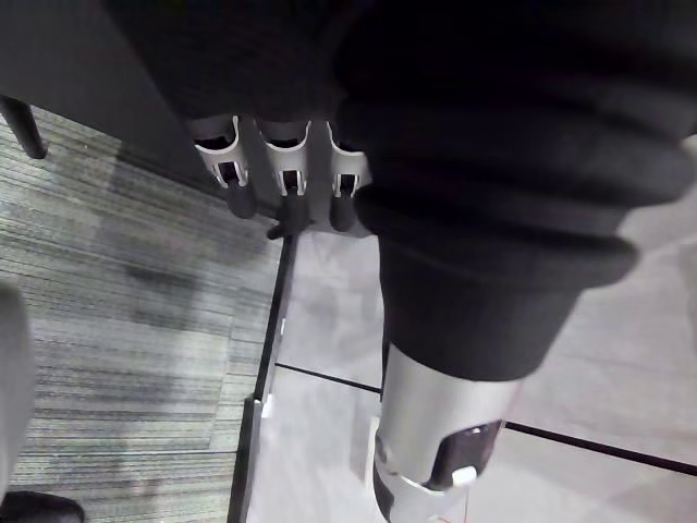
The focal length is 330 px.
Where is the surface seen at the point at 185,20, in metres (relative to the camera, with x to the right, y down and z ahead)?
(-0.031, -0.045, 0.059)

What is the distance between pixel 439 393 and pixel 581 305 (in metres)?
0.23

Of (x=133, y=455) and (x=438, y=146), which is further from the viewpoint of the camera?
(x=133, y=455)

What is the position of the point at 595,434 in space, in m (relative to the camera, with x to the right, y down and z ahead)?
(0.159, 0.109, 0.218)

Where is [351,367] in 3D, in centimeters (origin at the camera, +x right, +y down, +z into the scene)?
(-0.7, 12.5, 42.3)

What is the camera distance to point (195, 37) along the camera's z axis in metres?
0.06

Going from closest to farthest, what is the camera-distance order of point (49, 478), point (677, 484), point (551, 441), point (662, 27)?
point (662, 27)
point (677, 484)
point (551, 441)
point (49, 478)

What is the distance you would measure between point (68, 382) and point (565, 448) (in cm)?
59.5

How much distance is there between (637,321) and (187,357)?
56.5 cm

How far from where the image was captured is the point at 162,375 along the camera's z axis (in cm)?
51.1

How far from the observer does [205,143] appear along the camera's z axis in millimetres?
127

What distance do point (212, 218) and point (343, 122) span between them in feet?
1.89

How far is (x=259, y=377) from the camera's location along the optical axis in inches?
23.11

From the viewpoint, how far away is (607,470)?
210 millimetres

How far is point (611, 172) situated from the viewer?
43mm

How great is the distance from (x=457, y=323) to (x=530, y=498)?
26.3 cm

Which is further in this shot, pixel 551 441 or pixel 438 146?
pixel 551 441

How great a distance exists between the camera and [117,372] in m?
0.48

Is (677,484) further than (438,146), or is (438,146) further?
(677,484)

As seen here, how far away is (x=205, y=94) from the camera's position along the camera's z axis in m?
0.08

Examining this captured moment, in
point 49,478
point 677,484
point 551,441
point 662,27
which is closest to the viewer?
point 662,27

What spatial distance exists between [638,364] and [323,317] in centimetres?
38.3

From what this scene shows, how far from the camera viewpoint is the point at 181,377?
52.4 cm
